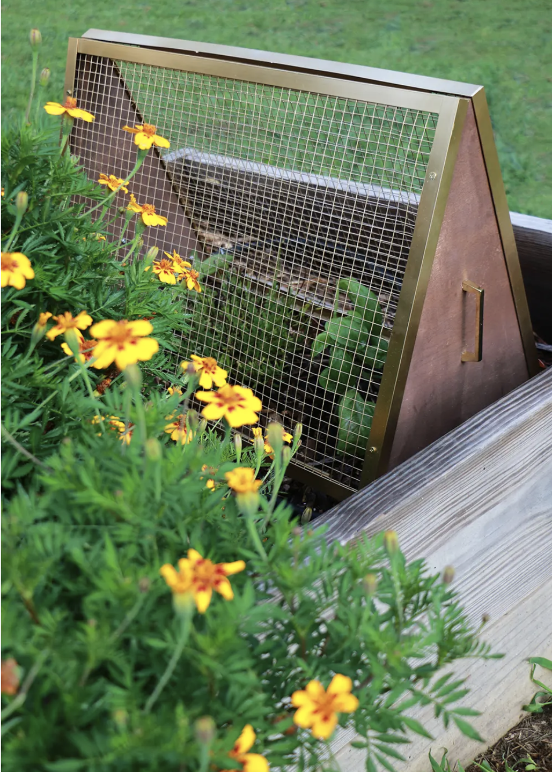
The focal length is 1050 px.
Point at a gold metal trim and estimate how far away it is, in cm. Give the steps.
Pixel: (286, 63)
Edge pixels: (86, 32), (478, 88)
Span in pixels = sqrt((478 - 86)^2 + (88 - 32)^2) = 396 px
Real span: about 54.0 cm
Depth = focal length * real span / span in pixels = 1050 * 54.0 / 396 = 143.2 cm
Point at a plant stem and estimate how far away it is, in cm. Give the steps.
Pixel: (173, 661)
Edge pixels: (147, 714), (192, 609)
Span in pixels = sqrt((192 - 147)^2 + (714 - 609)^2) = 114 px
Real span: about 9.2 cm
Depth = focal length * real span / span in pixels = 1050 * 9.2 / 114 = 84.7 cm
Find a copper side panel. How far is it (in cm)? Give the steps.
Pixel: (456, 314)
Edge pixels: (441, 435), (472, 107)
Span in pixels = sqrt((472 - 441)^2 + (435 - 107)^2) = 329 px
Real span: about 45.7 cm
Depth = focal length * real span / span in pixels = 1050 * 45.7 / 329 = 145.9 cm
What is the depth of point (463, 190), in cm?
136.5
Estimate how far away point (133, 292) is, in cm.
120.1
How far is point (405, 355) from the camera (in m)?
1.377
